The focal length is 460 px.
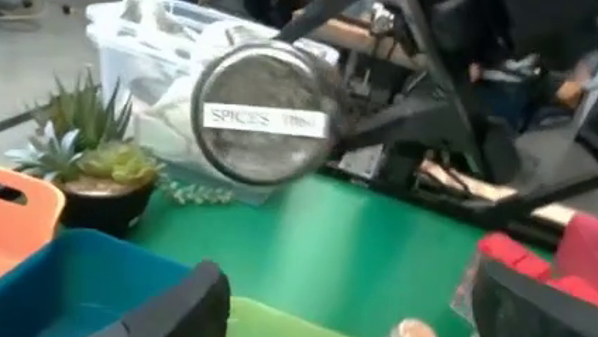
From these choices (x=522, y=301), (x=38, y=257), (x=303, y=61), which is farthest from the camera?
(x=38, y=257)

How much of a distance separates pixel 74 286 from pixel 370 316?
0.257 meters

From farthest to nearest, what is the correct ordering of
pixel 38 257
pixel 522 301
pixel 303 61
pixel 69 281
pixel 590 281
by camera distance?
pixel 590 281 > pixel 69 281 > pixel 38 257 > pixel 303 61 > pixel 522 301

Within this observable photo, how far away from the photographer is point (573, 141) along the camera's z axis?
3503 millimetres

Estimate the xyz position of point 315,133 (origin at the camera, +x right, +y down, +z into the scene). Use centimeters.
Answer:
(0.8, -1.7, 23.0)

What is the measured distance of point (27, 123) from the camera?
239.2 centimetres

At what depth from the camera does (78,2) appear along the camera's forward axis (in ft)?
14.825

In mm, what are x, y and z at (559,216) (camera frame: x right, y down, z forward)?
(397, 73, 682)

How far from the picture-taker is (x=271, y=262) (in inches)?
18.15

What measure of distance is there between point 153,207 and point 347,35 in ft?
5.370

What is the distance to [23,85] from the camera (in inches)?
109.24

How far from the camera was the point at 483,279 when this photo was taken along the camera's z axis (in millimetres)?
97

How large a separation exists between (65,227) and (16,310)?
12.2cm

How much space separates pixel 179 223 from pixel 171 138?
0.350 feet

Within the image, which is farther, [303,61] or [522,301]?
[303,61]

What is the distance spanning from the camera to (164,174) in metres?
0.495

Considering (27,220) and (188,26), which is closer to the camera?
(27,220)

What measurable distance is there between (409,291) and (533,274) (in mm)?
123

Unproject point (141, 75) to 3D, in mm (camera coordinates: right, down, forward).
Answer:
(-173, -102, 515)

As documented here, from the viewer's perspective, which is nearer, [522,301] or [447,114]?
[522,301]

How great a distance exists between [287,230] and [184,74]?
8.10 inches

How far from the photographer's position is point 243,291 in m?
0.414

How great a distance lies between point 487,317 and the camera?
0.094 m
